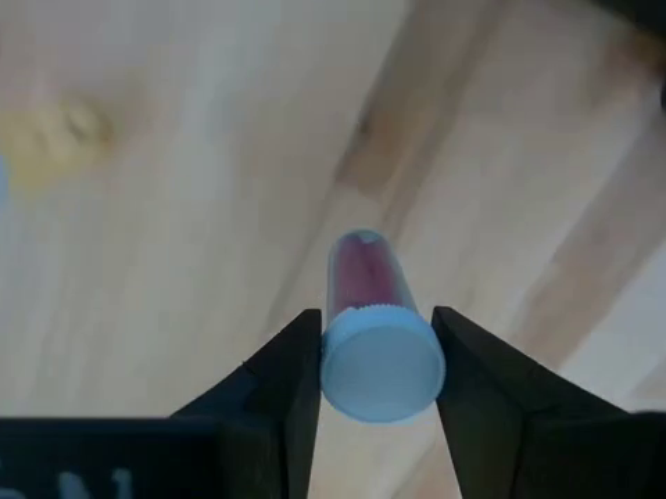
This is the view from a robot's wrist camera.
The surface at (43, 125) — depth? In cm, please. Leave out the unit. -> 14.9
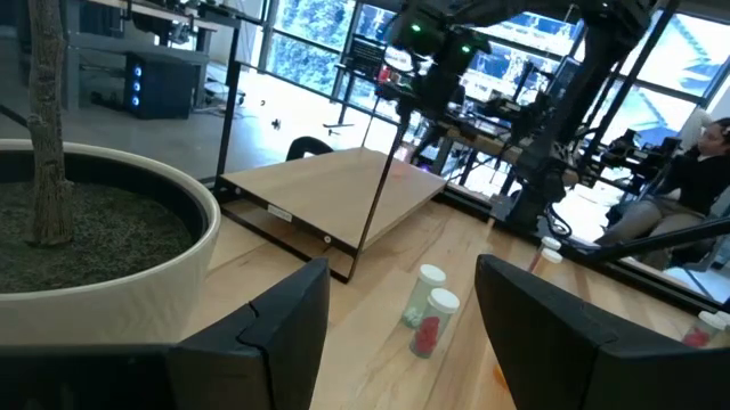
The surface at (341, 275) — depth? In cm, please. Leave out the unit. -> 41.3
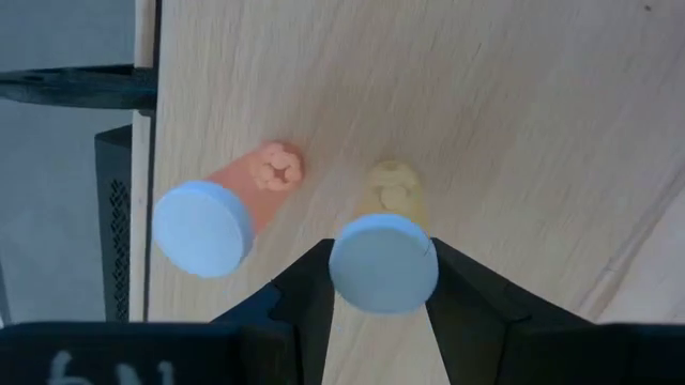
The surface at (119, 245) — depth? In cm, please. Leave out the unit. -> 59.7
